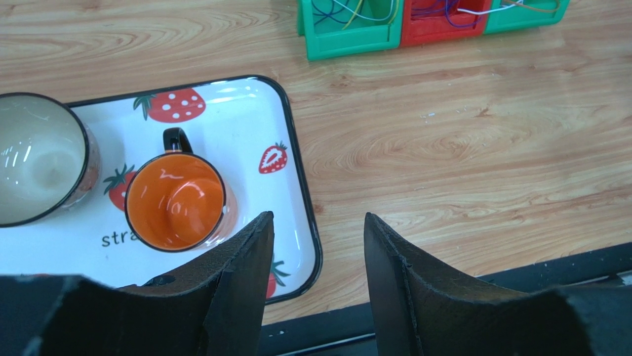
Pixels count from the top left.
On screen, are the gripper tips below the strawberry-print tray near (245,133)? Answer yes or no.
yes
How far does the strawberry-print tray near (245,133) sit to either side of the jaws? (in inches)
left 3.6
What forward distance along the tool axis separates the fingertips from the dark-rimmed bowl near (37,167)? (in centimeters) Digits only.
14.7
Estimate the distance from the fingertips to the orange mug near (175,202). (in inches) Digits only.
10.2
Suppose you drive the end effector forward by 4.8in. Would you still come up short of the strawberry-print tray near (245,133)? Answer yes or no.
yes
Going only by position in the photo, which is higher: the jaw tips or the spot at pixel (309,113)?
the spot at pixel (309,113)
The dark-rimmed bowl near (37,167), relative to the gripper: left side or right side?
left
